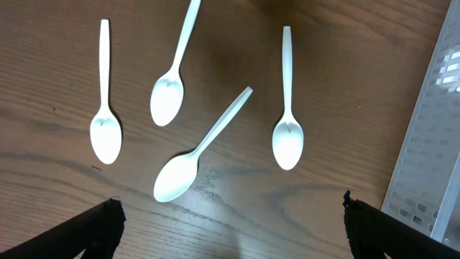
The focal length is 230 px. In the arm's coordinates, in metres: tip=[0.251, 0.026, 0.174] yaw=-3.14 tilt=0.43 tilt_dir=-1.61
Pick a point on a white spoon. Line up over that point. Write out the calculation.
White spoon: pixel (288, 132)
Going straight down, the gripper lands at: (227, 153)
Error right in the picture ≈ 0.073 m
Error up in the picture ≈ 0.026 m
Picture right, in the arm's axes = (cos(yaw), sin(yaw)) = (cos(-3.14), sin(-3.14)) = (-1.000, -0.002)
Picture up, in the arm's axes = (-sin(yaw), cos(yaw)) = (0.002, -1.000)
Move = error right × picture right + error up × picture up = 0.073 × (-1.000, -0.002) + 0.026 × (0.002, -1.000) = (-0.073, -0.026) m
New position = tip + move = (0.251, 0.026) + (-0.073, -0.026) = (0.178, 0.000) m
Distance to move = √((-0.073)² + (-0.026)²) = 0.077 m
Lined up before moving (within 0.02 m)? 0.077 ≥ 0.02, so no
